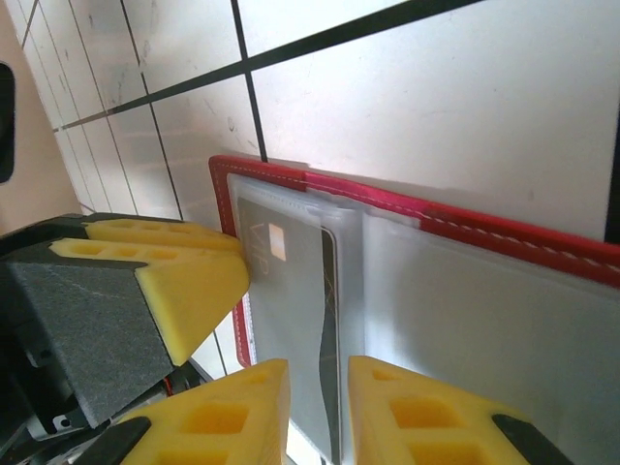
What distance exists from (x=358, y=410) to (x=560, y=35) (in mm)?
72

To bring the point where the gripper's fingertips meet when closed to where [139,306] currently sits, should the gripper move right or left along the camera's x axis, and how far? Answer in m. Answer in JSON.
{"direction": "left", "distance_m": 0.054}

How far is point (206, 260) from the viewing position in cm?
13.0

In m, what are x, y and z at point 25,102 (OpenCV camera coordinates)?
(-0.389, -0.184, 0.518)

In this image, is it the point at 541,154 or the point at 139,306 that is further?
the point at 139,306

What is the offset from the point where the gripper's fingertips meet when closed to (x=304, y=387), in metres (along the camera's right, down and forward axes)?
(-0.004, 0.021, 0.046)

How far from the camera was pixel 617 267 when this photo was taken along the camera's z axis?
6.0 cm

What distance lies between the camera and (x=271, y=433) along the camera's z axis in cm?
6.4

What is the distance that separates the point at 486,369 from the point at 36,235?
0.515 feet

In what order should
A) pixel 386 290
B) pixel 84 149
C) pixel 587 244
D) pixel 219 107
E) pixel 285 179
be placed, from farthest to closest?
1. pixel 84 149
2. pixel 219 107
3. pixel 285 179
4. pixel 386 290
5. pixel 587 244

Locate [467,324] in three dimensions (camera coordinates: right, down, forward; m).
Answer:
(0.034, 0.019, 0.083)

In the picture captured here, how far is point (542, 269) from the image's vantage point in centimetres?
6.9

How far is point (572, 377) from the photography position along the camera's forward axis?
6.9 centimetres

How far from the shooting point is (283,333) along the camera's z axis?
141 millimetres

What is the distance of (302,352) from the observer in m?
0.133

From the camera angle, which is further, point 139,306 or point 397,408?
point 139,306

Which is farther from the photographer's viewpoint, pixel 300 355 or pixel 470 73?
pixel 300 355

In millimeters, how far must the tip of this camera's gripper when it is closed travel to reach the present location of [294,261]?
38

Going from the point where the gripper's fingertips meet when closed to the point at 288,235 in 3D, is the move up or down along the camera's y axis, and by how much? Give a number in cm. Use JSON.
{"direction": "up", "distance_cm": 3.5}

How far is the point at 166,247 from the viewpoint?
0.446 ft

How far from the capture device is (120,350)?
0.391 ft

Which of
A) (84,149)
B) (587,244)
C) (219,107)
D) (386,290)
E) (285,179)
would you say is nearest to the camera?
(587,244)

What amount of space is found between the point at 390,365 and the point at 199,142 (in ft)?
0.420

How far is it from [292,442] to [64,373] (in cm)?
12.5

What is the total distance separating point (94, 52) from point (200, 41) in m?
0.152

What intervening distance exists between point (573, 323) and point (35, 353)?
0.145 meters

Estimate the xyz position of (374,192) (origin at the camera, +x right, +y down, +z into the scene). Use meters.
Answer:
(0.016, -0.011, 0.095)
